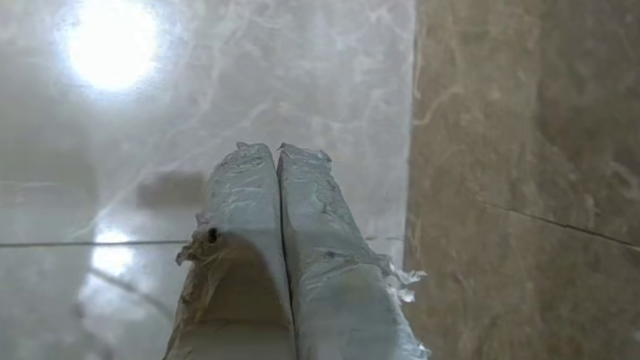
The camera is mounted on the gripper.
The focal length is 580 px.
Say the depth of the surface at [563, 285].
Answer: 500mm
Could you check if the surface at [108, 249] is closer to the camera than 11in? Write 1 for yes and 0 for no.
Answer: 0
